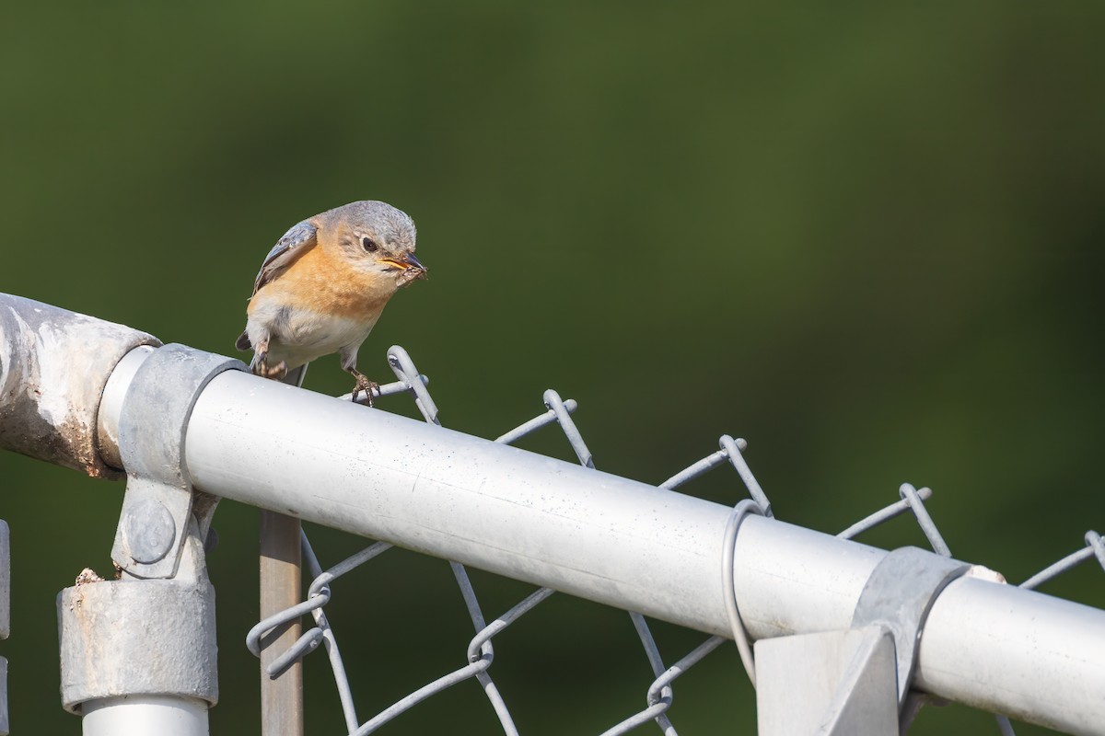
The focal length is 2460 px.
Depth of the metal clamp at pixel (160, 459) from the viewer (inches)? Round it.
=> roughly 33 in
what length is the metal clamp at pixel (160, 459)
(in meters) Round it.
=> roughly 0.08 m
